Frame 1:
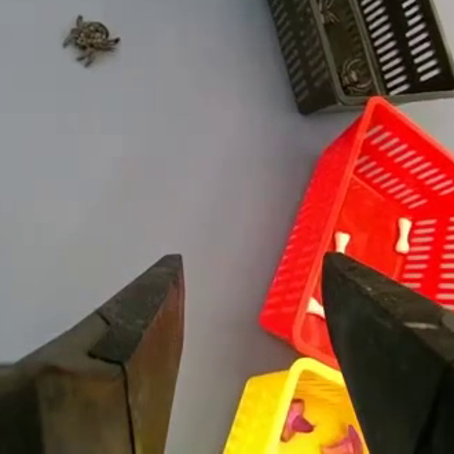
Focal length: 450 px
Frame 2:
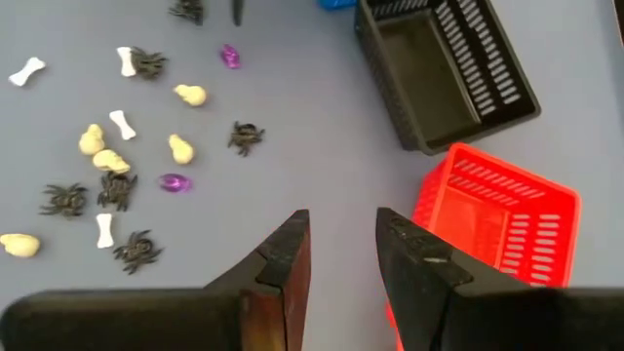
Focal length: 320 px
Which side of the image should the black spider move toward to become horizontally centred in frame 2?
Right
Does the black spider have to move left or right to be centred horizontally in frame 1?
Right
